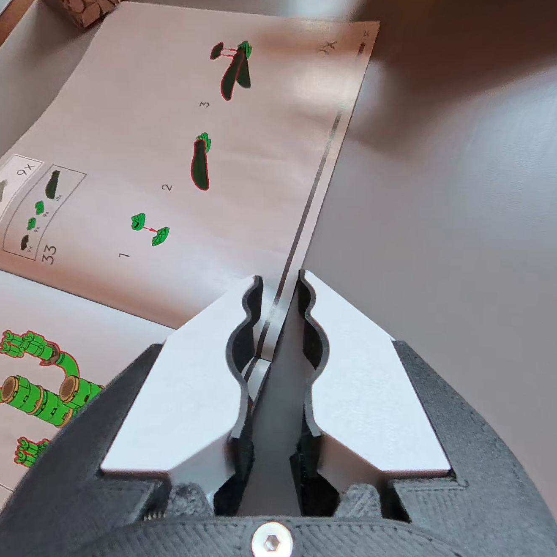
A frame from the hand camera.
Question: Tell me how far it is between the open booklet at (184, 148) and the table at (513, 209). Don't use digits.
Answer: Sixteen centimetres.

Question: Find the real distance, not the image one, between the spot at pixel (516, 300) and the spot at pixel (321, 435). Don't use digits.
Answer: Twelve centimetres.

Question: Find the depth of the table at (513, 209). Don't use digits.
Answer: Fifteen centimetres.

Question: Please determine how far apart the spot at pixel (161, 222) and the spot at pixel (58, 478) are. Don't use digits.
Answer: Thirteen centimetres.

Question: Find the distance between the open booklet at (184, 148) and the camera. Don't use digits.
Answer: Nineteen centimetres.

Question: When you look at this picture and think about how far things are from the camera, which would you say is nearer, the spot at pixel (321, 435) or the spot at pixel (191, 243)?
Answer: The spot at pixel (321, 435).

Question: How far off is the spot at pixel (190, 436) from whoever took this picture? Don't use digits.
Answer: Seven centimetres.

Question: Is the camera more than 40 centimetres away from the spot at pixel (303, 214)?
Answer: No.

